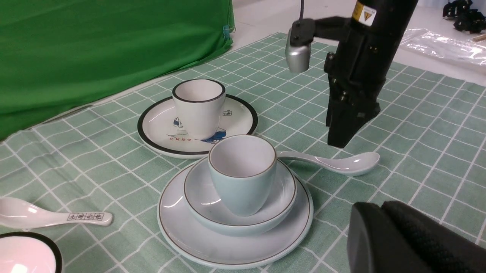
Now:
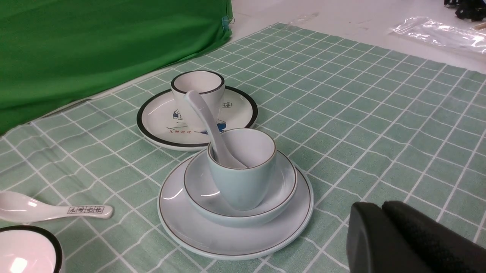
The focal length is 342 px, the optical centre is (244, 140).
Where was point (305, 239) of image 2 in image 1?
[304, 248]
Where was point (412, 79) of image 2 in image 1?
[410, 89]
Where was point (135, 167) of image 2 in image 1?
[135, 174]
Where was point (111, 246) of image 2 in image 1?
[111, 254]
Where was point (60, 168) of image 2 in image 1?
[60, 174]
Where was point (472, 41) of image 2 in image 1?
[470, 53]
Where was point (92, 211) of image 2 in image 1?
[91, 217]
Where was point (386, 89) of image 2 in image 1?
[385, 100]
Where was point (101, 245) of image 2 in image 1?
[100, 252]
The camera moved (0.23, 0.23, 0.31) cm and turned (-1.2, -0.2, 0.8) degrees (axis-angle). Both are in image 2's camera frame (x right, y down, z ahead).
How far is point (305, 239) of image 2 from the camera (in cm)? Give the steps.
In image 1: (304, 248)
Lens distortion: small
With the camera's turn undone = (304, 248) rotated by (1.2, 0.2, -0.8) degrees = (306, 239)
Shift in x = 306 − 305 = 1 px, too small to triangulate
Estimated depth ≈ 37.3 cm
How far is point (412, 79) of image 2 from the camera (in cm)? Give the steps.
In image 1: (410, 89)
Lens distortion: small
With the camera's turn undone = (410, 89) rotated by (1.2, 0.2, -0.8) degrees = (411, 79)
Shift in x = 411 − 412 = -1 px, too small to triangulate
Estimated depth ≈ 68.1 cm
